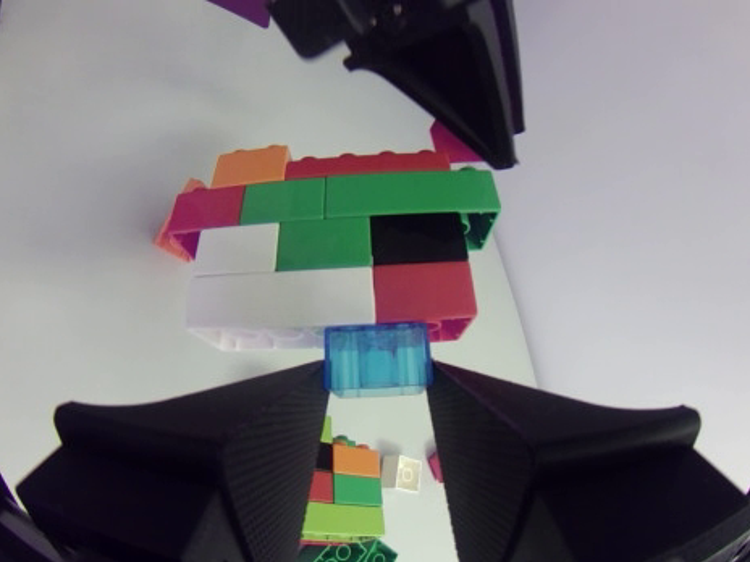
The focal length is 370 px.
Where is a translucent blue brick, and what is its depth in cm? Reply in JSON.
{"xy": [377, 354], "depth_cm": 10.3}
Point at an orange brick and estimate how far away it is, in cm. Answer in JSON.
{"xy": [356, 461], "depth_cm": 20.2}
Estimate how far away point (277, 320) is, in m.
0.104
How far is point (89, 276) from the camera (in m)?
0.182
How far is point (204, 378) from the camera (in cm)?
22.0
